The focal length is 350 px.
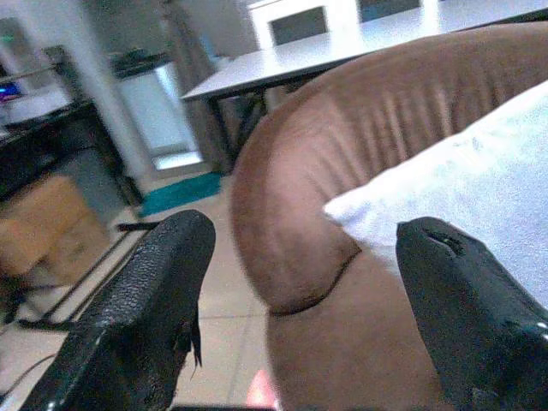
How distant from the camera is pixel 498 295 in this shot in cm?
6.4

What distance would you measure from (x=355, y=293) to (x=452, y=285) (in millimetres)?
619

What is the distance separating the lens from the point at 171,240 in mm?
78

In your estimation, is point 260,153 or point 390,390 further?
point 260,153

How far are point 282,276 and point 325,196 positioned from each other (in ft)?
0.589

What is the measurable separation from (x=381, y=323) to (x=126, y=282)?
58.0 centimetres

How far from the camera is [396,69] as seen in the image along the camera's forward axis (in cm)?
72.7

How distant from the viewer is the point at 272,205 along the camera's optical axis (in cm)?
60.6

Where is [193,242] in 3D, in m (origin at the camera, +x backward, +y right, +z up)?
(-0.083, -0.020, -0.009)

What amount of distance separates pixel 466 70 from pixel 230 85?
22.49 inches

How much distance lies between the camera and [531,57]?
65.1 centimetres

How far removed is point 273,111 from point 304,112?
7.5cm

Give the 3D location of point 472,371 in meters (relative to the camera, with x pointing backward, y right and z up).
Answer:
(-0.067, 0.038, -0.032)

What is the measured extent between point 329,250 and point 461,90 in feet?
1.363

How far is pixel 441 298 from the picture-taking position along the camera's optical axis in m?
0.078

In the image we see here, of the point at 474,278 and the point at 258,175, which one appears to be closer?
the point at 474,278

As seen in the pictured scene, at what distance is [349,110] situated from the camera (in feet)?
2.376

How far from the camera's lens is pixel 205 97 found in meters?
0.968

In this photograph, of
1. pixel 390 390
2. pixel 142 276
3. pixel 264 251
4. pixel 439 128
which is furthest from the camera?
pixel 439 128

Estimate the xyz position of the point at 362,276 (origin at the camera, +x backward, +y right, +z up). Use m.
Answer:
(-0.701, 0.169, -0.141)

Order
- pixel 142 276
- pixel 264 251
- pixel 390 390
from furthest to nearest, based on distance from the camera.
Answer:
pixel 264 251 → pixel 390 390 → pixel 142 276

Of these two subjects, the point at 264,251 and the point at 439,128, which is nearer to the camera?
the point at 264,251

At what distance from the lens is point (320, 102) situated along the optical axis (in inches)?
28.68
